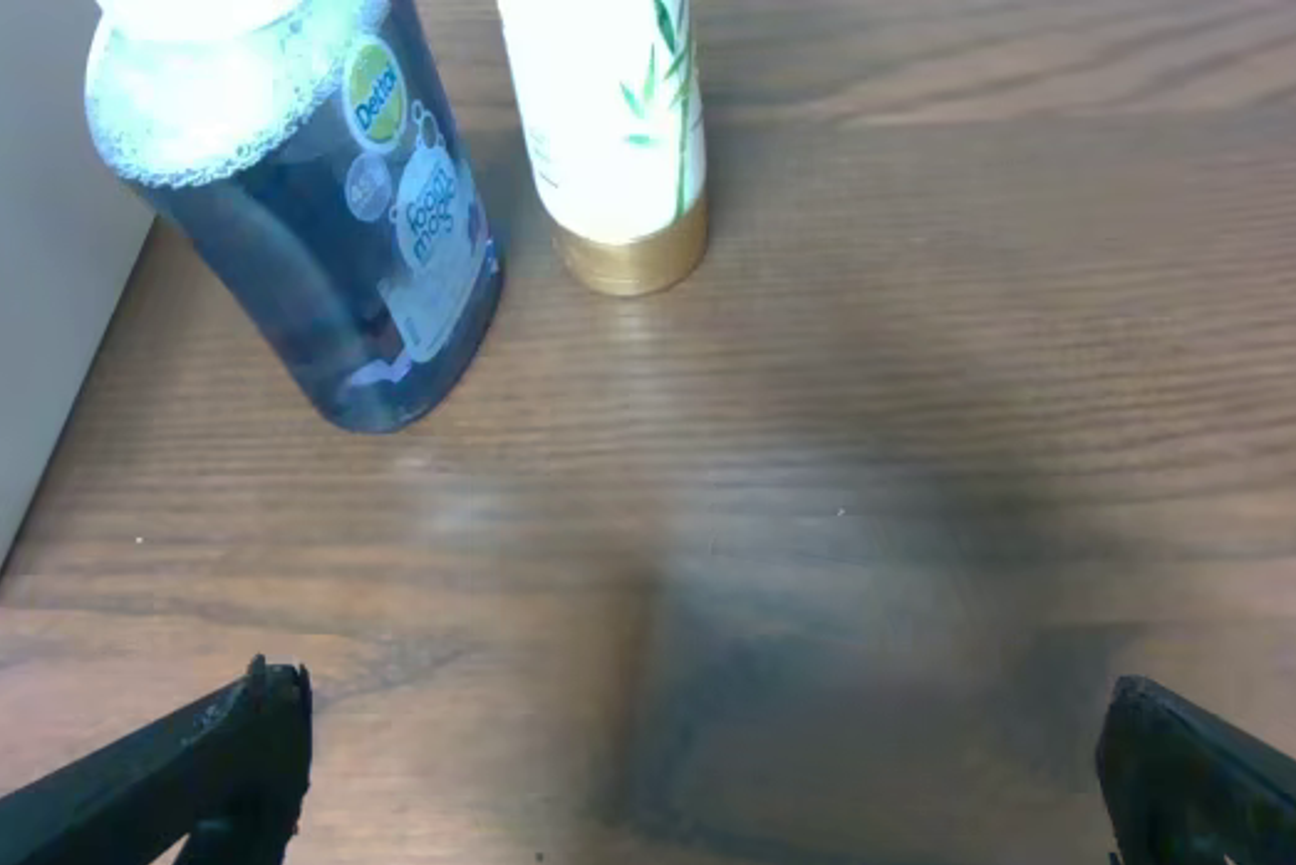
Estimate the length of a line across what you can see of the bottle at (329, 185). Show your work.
Real size ≈ 6.7 cm
Endpoints: (190, 235), (458, 140)
Size in pixels = √((458 − 190)² + (235 − 140)²) = 284 px
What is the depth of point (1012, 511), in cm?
20.2
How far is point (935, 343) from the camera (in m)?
0.229
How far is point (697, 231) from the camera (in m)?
0.236
